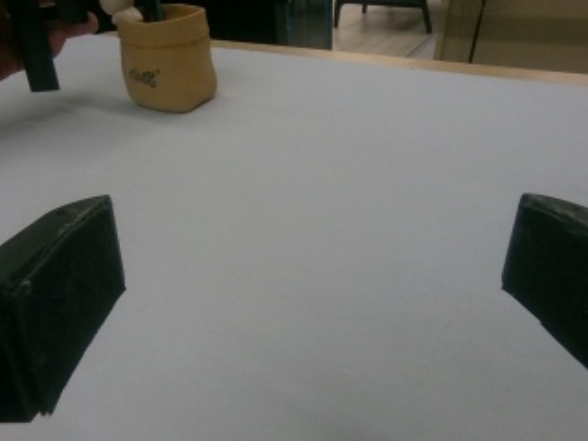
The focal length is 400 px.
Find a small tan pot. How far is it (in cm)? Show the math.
Location: (169, 76)
Endpoints: (121, 66), (210, 52)
Size in the image = √((210 - 121)² + (66 - 52)²) = 90 px
Actual size ≈ 8.1 cm
Distance from the camera = focal length × actual size / size in the image = 400 × 8.1 / 90 = 36.0 cm
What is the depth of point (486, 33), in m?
1.348
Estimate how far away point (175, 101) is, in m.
0.354
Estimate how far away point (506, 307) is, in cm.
17.0
